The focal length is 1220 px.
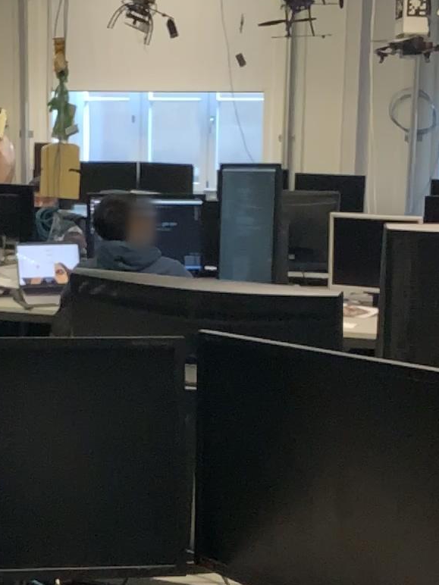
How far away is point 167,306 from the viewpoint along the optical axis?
229 centimetres

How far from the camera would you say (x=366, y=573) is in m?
1.56

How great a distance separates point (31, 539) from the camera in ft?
5.80

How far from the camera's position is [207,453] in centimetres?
180

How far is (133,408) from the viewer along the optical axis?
1808mm

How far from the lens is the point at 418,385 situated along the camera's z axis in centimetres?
150
